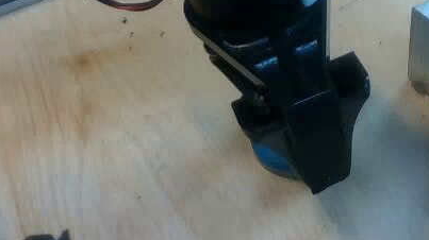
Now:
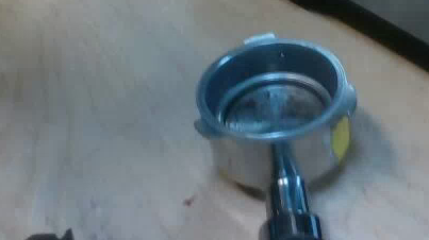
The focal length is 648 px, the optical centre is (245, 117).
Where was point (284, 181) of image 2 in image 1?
out of view
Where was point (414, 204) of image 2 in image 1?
out of view
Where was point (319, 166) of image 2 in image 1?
out of view
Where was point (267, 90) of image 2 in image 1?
out of view
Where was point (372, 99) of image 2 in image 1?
out of view
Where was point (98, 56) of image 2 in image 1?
out of view
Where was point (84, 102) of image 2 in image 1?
out of view
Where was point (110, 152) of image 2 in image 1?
out of view
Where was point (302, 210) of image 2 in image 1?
out of view
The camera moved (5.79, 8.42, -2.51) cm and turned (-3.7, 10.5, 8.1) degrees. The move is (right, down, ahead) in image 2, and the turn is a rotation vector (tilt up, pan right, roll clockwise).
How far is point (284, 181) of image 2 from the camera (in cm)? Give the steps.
Same point in image 1: out of view, so can't triangulate
Depth ≈ 24.5 cm
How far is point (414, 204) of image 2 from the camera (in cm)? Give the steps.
Same point in image 1: out of view, so can't triangulate
Depth ≈ 26.0 cm
